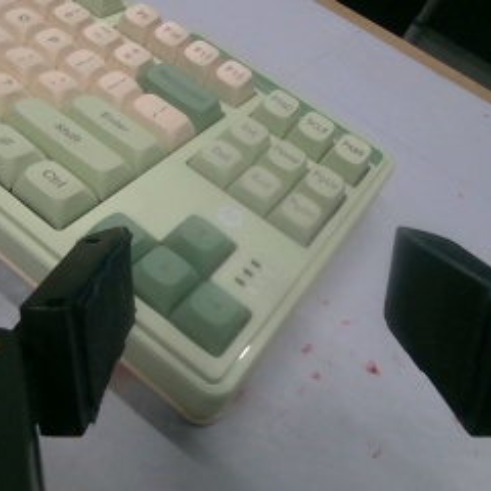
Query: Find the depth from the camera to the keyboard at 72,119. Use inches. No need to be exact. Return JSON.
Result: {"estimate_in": 7}
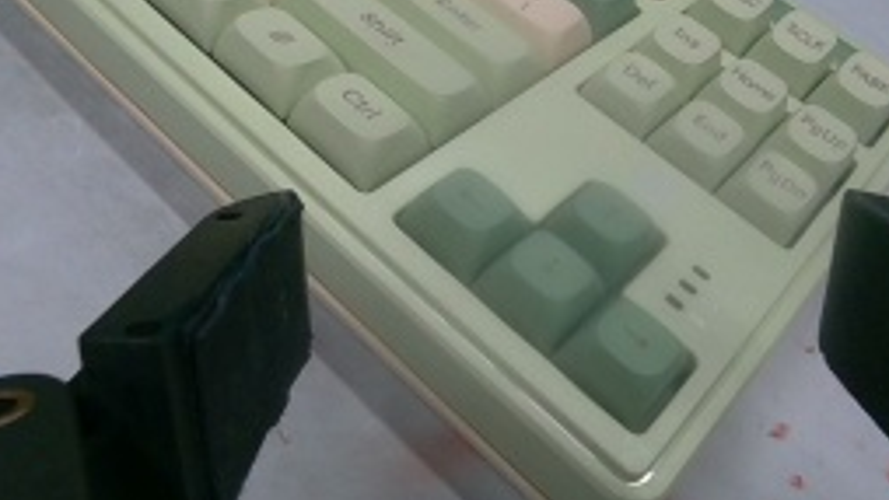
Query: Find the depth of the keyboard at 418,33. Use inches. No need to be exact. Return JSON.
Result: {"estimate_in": 6}
